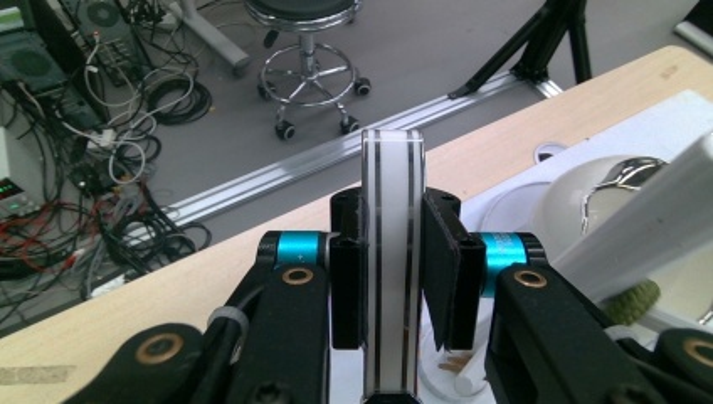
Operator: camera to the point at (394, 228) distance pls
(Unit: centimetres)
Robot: 9.4 centimetres
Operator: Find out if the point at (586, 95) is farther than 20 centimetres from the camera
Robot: Yes
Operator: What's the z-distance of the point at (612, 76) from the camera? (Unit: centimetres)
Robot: 51.7 centimetres
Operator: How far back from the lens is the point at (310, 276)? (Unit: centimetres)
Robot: 7.2 centimetres
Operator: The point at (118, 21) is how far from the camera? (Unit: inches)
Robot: 47.8 inches
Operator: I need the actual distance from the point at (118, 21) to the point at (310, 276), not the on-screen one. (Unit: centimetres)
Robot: 152.1 centimetres
